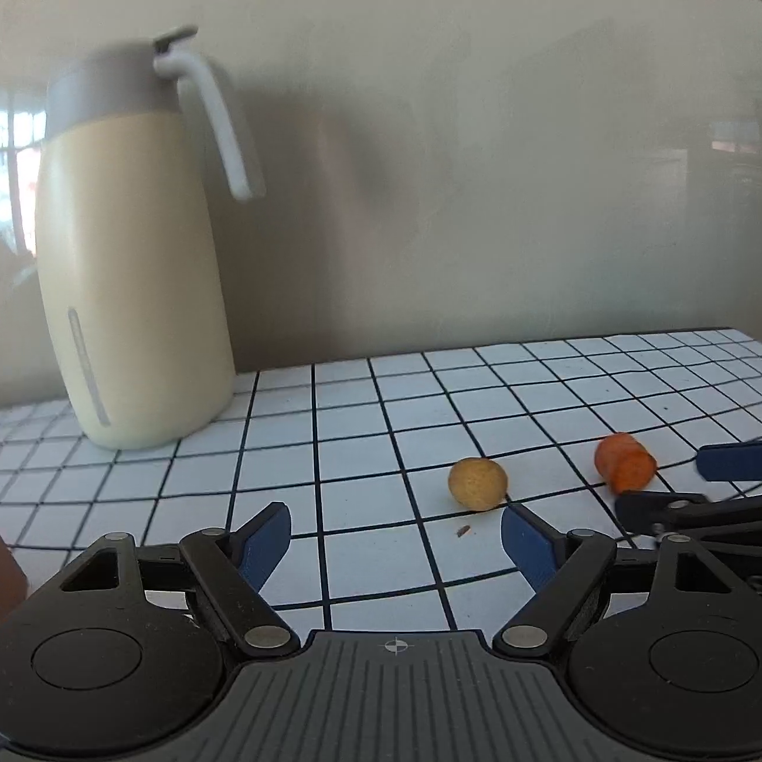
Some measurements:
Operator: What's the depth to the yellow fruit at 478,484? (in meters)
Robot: Looks like 0.195 meters.
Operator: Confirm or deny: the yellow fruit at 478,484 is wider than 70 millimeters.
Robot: no
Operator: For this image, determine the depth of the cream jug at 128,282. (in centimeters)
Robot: The cream jug at 128,282 sits about 21.3 centimeters away.
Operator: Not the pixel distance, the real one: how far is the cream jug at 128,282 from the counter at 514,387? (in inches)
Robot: Best guess: 10.6 inches.
